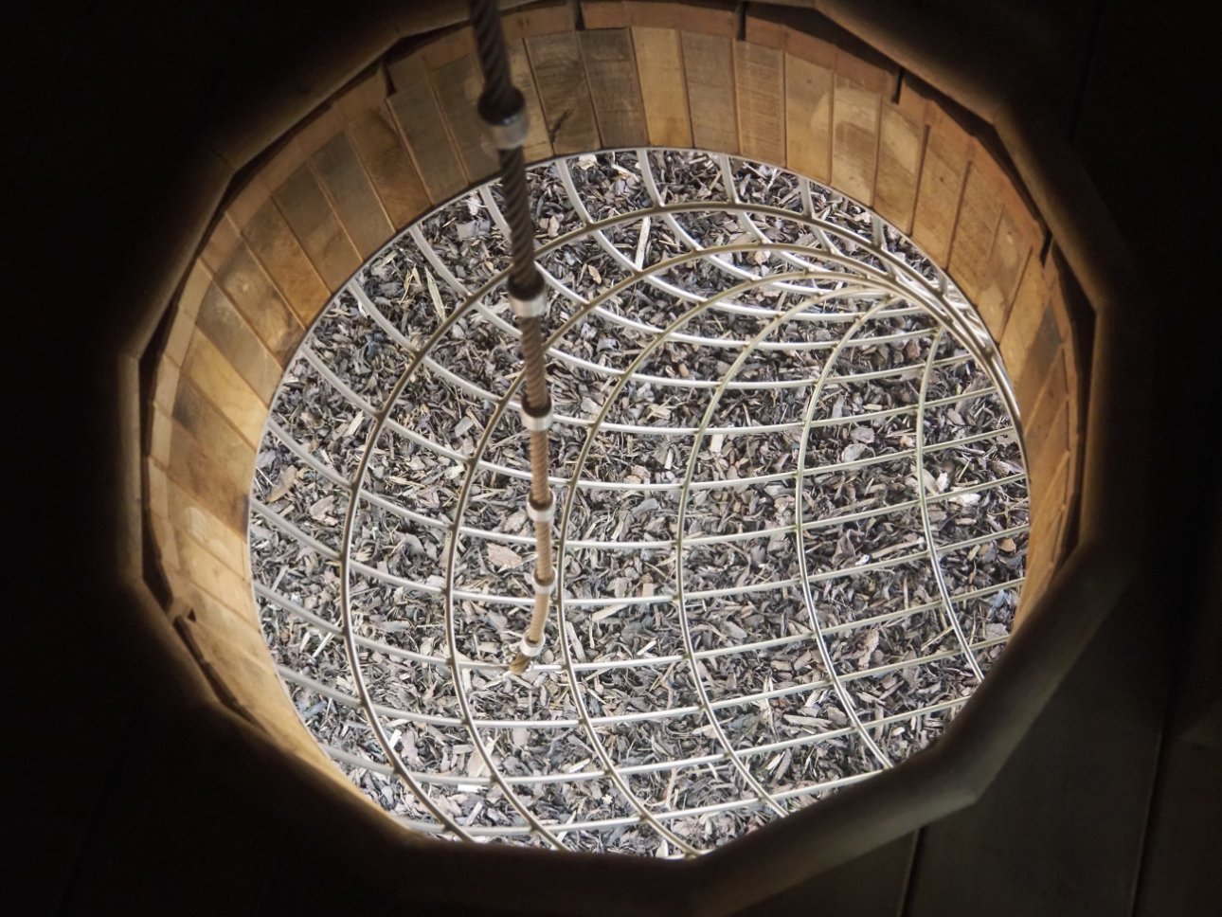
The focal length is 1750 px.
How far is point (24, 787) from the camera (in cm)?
147.5
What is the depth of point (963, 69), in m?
1.507
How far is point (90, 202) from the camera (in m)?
1.640
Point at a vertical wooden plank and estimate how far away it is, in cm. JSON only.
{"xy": [940, 185], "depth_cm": 169.4}
